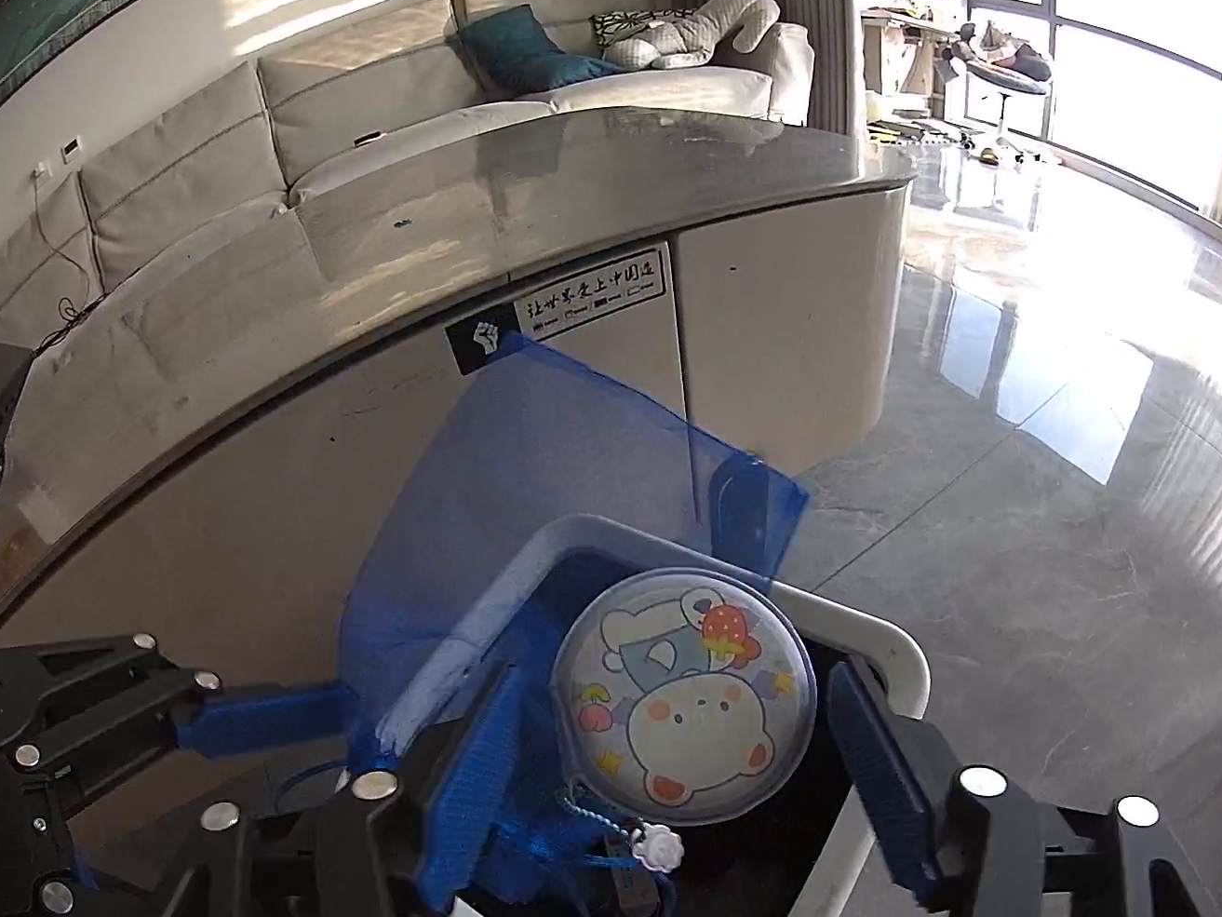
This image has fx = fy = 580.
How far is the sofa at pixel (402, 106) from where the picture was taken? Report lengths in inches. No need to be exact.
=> 52
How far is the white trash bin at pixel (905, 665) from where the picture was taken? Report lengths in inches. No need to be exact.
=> 9
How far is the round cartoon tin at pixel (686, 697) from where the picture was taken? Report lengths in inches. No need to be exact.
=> 4
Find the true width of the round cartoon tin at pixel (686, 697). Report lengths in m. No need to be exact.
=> 0.05
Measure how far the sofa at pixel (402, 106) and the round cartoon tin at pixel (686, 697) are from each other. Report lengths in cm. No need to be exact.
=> 208
